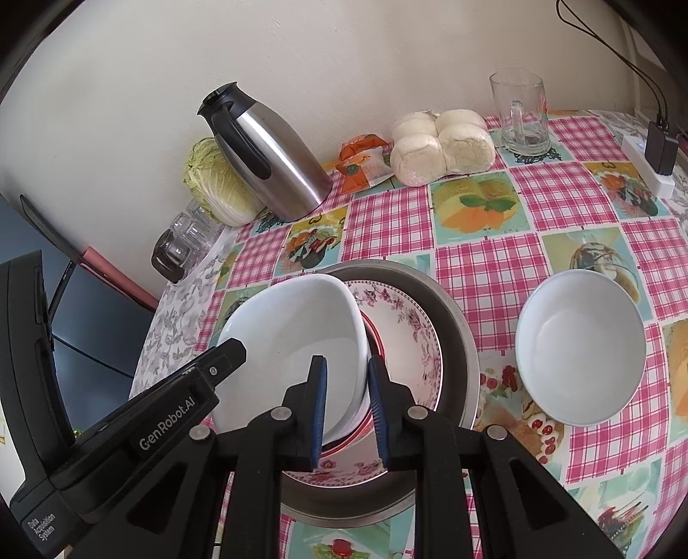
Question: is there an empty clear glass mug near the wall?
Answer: yes, there's a clear glass mug standing near the wall.

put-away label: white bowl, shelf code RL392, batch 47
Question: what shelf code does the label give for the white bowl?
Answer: shelf code RL392

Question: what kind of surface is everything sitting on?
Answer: it's a table covered with a patterned cloth of pink checks and food pictures.

Question: Could you estimate how far the floral plate near column 409, row 344 is from the camera?
Answer: Around 208mm.

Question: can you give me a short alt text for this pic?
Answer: a black gripper holds a white bowl over a stack of dishes in a metal basin.

